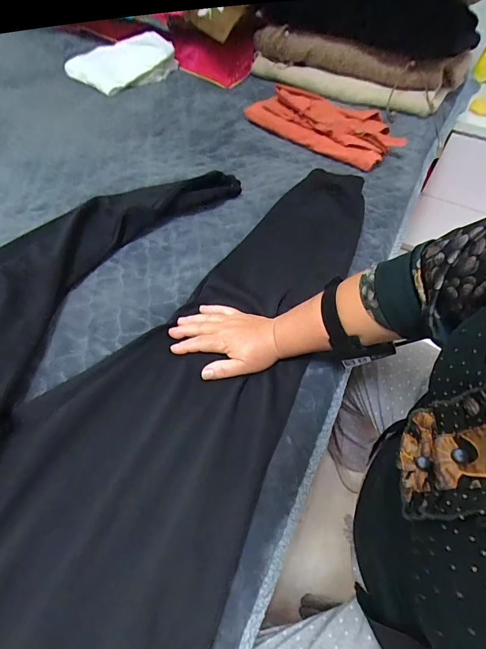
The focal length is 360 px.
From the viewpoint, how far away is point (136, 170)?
72.4cm

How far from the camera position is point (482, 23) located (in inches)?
37.68

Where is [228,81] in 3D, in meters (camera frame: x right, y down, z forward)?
(-0.042, -0.721, 1.063)

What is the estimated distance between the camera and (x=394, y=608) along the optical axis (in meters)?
0.30

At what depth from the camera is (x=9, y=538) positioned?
1.030 feet

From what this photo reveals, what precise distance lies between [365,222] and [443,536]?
1.814 ft

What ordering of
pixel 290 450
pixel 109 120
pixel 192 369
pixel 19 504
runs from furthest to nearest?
pixel 109 120 > pixel 192 369 > pixel 290 450 > pixel 19 504

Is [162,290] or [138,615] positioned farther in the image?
[162,290]

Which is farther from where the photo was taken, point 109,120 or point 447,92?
point 447,92

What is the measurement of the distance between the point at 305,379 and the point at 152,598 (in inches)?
10.68

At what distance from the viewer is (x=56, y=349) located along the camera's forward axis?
0.45 metres

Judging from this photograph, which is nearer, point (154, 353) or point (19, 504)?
point (19, 504)

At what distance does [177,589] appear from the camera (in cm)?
31.3

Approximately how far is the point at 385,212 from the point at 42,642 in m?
0.74

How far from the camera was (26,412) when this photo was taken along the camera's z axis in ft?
1.28

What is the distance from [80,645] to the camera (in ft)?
0.91

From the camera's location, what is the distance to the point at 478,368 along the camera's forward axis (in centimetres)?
21.9

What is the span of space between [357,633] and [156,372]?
340 millimetres

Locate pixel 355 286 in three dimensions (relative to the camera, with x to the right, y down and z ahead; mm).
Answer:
(123, -42, 392)

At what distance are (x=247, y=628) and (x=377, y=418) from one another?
32.4cm

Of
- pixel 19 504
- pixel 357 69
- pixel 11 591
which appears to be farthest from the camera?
pixel 357 69

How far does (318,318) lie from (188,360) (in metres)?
0.17

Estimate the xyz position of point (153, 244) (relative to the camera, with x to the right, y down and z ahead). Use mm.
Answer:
(-148, -131, 588)
